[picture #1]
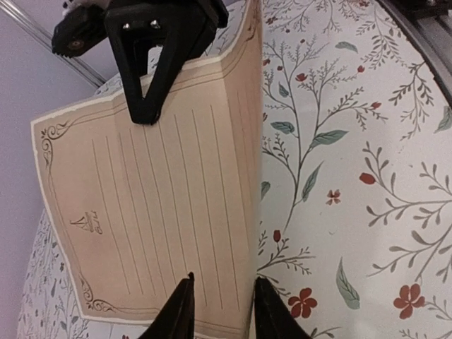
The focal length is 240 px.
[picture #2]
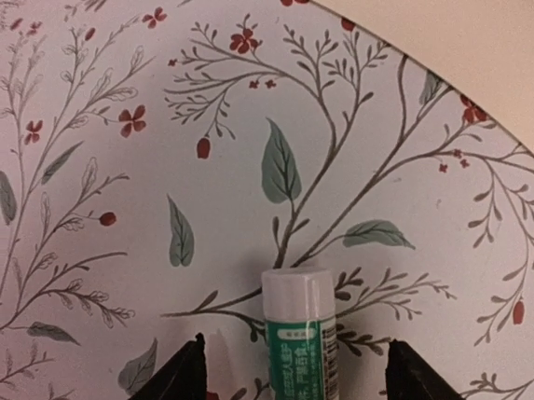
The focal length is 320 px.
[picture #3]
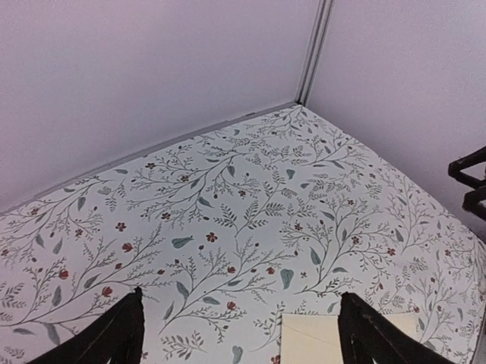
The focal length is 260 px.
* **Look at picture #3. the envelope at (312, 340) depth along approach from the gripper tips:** 0.101 meters.
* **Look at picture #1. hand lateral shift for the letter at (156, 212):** 0.045 meters left.
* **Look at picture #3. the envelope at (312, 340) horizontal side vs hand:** Right.
